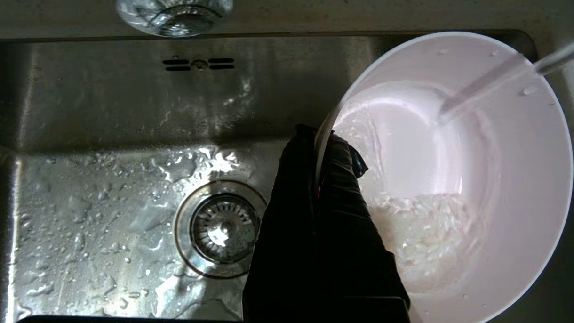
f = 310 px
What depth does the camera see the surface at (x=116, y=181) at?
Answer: 0.368 metres from the camera.
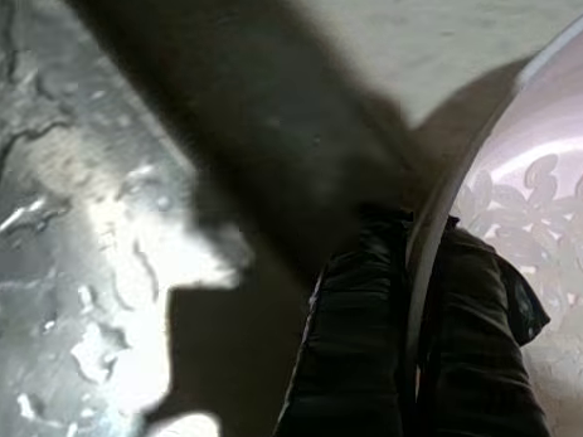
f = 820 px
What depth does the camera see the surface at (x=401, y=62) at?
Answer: 0.203 metres from the camera.
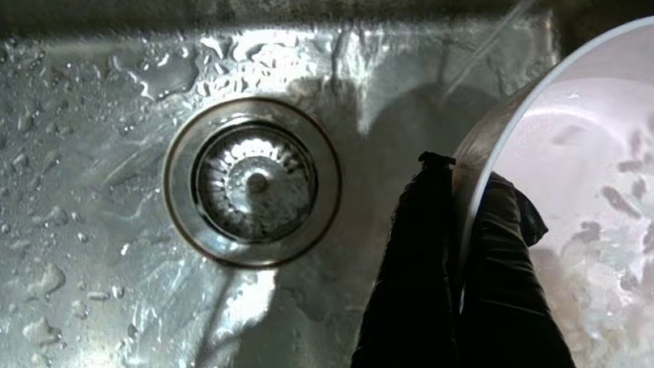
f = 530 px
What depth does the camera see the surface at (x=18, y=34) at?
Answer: 0.377 metres from the camera.
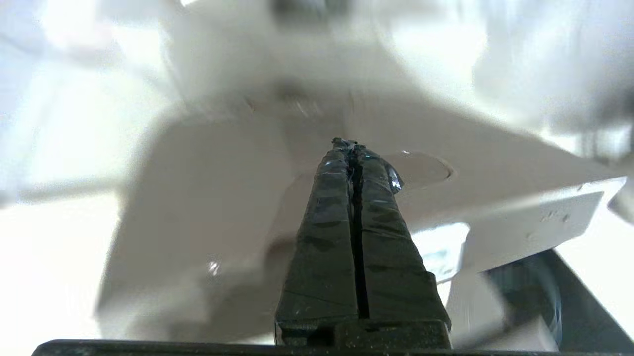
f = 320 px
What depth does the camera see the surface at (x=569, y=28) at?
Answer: 0.514 metres from the camera.
